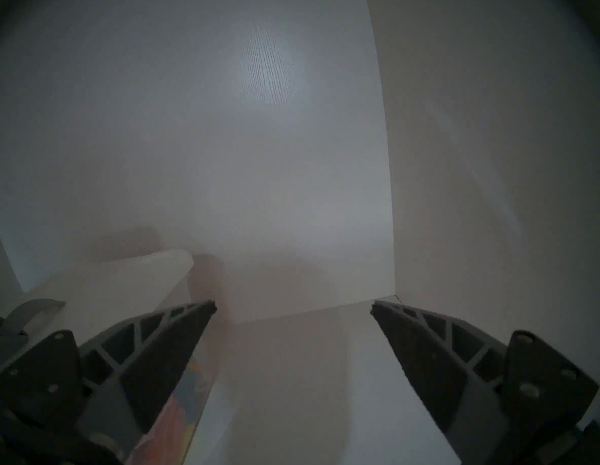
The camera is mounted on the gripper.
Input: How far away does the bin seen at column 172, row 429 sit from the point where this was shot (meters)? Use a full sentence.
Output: Looking through the camera, the bin seen at column 172, row 429 is about 0.245 meters away.
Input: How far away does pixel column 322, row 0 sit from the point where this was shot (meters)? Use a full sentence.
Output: Looking through the camera, pixel column 322, row 0 is about 0.358 meters away.
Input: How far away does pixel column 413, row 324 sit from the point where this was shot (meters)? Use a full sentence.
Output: Looking through the camera, pixel column 413, row 324 is about 0.080 meters away.
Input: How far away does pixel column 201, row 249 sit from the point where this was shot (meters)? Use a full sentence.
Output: Looking through the camera, pixel column 201, row 249 is about 0.495 meters away.
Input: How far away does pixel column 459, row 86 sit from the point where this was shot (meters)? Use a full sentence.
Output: Looking through the camera, pixel column 459, row 86 is about 0.228 meters away.
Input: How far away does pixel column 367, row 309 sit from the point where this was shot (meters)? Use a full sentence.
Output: Looking through the camera, pixel column 367, row 309 is about 0.529 meters away.
